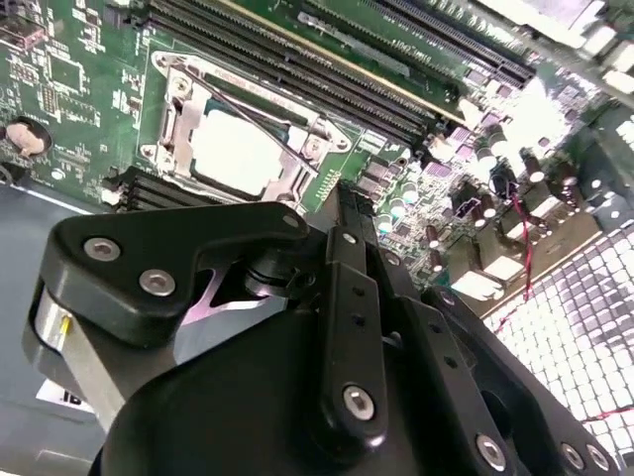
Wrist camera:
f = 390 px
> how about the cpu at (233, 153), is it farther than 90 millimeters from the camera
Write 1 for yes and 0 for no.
1
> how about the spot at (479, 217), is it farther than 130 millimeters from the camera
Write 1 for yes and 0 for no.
1
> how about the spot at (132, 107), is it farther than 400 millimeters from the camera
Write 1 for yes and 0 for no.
0
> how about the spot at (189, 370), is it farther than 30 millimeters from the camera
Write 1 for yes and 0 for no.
1
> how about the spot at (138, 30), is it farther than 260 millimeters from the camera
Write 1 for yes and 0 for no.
0
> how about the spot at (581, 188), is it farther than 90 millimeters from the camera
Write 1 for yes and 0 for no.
1
